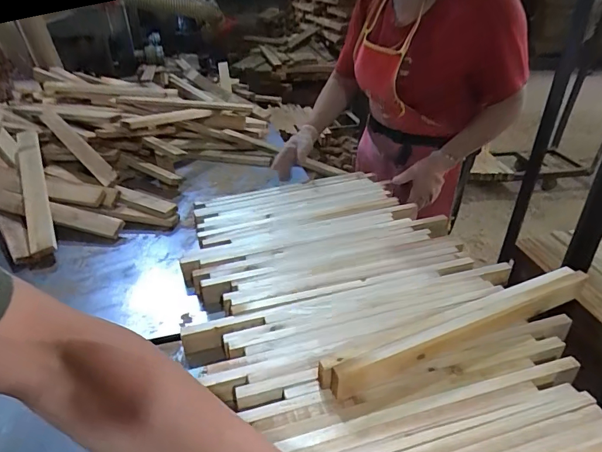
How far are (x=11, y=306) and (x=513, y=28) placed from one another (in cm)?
100.5

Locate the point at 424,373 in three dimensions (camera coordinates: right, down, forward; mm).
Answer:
(184, 220, 612)

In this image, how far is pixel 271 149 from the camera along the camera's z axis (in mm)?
1393

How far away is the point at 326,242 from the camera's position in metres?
0.888

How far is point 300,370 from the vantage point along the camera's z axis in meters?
0.617

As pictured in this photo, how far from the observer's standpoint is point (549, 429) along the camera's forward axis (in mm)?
536

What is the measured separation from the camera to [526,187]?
3.365ft

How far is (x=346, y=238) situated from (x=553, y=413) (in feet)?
1.551

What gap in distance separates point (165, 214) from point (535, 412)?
0.874m

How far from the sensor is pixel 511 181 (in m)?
2.493

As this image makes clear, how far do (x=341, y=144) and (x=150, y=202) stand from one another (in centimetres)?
147.0

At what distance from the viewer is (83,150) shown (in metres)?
1.208

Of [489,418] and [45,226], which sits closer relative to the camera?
[489,418]

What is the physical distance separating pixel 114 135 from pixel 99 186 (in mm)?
236

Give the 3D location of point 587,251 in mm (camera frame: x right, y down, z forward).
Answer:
(628, 56, 903)

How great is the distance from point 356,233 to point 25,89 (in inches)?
60.33

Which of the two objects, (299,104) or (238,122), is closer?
(238,122)

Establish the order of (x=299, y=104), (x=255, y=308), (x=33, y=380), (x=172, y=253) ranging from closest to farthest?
(x=33, y=380), (x=255, y=308), (x=172, y=253), (x=299, y=104)

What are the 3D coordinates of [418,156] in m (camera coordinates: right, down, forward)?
(0.324, -0.191, 1.134)

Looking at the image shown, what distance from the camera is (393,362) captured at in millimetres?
590

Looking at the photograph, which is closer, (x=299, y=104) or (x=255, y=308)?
(x=255, y=308)

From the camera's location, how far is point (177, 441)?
297 millimetres

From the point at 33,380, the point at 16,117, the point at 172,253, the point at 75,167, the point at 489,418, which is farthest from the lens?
the point at 16,117
